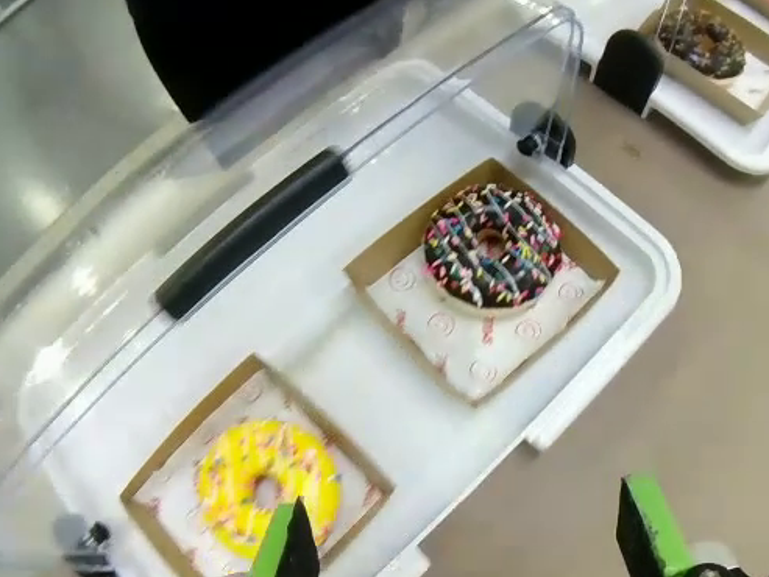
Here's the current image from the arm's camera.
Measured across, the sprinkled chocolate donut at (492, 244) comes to 0.087 meters.
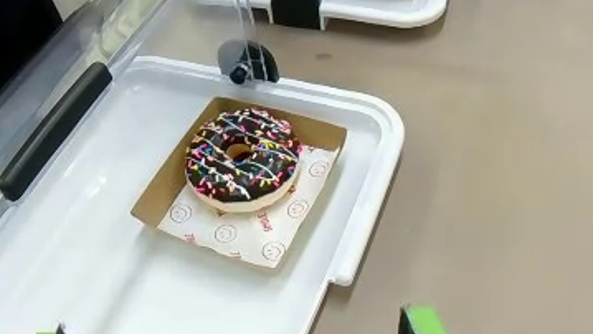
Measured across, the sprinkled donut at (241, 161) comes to 0.090 meters.
